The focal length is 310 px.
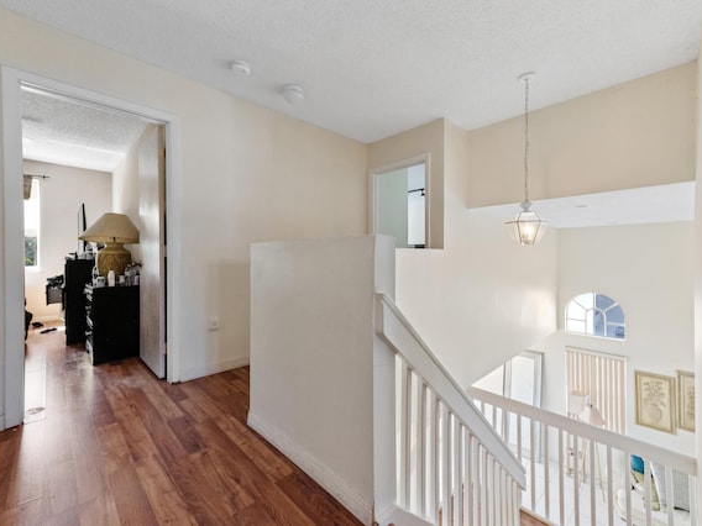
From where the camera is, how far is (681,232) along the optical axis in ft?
15.6

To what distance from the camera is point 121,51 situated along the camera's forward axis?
234cm

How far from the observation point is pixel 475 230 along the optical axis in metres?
3.68

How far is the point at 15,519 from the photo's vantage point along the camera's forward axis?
4.26ft

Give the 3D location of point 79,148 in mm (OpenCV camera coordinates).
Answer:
(-3752, -1586, 4415)

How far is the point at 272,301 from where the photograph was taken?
1.87m

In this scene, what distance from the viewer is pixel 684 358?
464 cm

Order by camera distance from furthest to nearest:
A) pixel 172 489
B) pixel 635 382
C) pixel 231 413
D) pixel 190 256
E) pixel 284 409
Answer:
pixel 635 382, pixel 190 256, pixel 231 413, pixel 284 409, pixel 172 489

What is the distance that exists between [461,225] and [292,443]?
2775 millimetres

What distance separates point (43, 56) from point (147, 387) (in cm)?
243

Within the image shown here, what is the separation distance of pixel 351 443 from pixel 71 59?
3.04m

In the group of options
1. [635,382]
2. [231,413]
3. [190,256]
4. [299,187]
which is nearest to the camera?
[231,413]

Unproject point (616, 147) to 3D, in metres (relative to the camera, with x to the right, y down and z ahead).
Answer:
(2.31, -1.00, 2.57)

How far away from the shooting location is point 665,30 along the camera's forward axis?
1.94 m

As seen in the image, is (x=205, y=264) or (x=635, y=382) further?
(x=635, y=382)

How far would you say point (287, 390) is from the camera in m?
1.76

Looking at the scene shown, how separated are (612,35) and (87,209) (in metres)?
7.35

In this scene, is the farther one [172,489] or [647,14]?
[647,14]

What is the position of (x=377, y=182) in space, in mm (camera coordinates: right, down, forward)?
(369, -1092, 4125)

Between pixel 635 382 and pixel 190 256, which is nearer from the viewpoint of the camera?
pixel 190 256

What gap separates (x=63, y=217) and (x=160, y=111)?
4.44m

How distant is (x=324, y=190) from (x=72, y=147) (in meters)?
3.63

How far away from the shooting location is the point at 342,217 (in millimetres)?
3875
